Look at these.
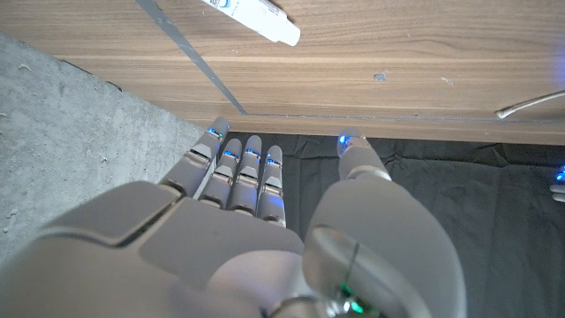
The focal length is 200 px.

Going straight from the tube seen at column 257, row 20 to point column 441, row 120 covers 533 mm.
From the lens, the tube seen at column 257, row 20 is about 173 mm away.
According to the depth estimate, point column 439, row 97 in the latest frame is 356 mm from the camera.
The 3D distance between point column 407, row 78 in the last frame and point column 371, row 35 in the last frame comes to 127 mm.
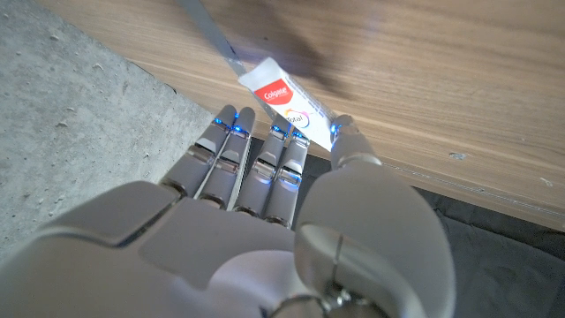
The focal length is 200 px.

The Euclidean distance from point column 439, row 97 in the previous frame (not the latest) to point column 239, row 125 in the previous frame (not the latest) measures 524 mm.
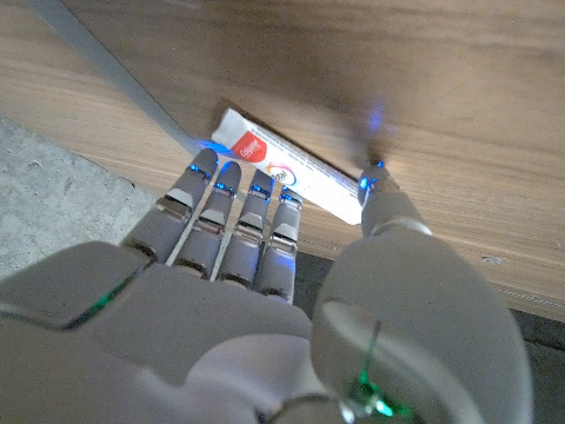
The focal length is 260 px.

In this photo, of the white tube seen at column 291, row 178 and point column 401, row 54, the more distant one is the white tube seen at column 291, row 178.
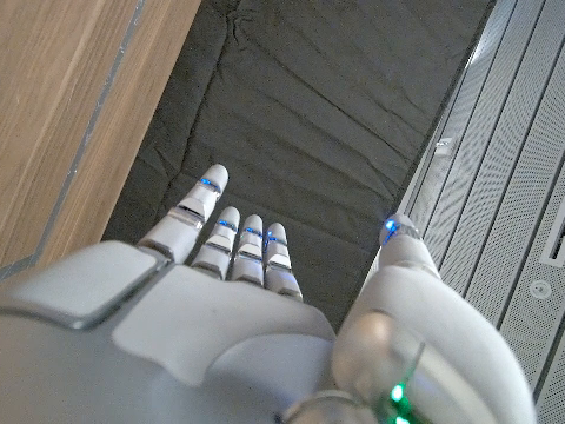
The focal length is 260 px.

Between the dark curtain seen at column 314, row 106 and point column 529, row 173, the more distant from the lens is point column 529, row 173.
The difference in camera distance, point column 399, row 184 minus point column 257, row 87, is 225 mm.
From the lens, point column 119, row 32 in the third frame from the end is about 221 mm away.
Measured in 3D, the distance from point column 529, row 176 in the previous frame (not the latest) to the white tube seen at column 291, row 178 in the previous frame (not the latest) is 107 mm.
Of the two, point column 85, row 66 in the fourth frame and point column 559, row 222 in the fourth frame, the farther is point column 559, row 222 in the fourth frame.
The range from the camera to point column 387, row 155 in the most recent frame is 940 mm.
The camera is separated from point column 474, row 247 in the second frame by 709 mm.
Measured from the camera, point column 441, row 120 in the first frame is 490 mm away.
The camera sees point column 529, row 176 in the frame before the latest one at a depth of 116 mm.
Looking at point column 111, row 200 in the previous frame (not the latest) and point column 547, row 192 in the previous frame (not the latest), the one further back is point column 111, row 200 in the previous frame (not the latest).
